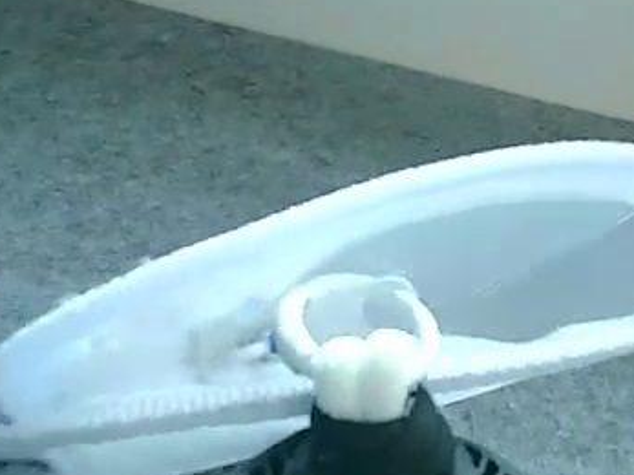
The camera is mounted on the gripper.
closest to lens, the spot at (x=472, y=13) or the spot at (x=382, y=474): The spot at (x=382, y=474)
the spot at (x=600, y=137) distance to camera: 46.6 centimetres
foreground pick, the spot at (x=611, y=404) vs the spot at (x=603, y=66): The spot at (x=611, y=404)
